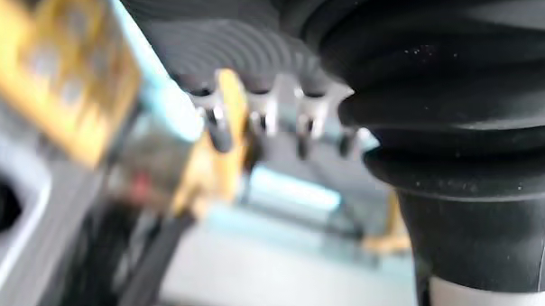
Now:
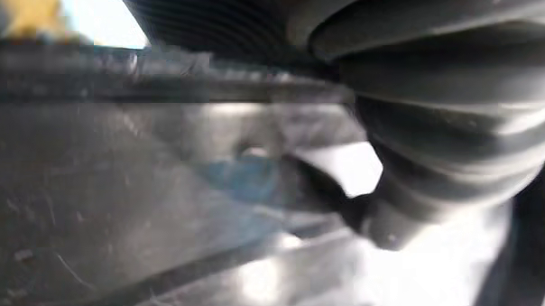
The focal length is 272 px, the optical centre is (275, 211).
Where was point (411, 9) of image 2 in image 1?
on the gripper
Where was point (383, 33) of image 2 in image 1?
on the gripper
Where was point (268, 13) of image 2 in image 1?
moved
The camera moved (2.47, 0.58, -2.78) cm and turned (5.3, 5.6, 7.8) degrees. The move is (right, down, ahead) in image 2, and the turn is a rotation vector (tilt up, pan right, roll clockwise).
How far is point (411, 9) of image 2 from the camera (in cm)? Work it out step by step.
Same point in image 1: it moves with the camera, so can't triangulate
Depth by eye: about 4.1 cm
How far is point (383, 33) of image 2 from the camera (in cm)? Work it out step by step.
Same point in image 1: it moves with the camera, so can't triangulate
Depth by eye: about 4.6 cm
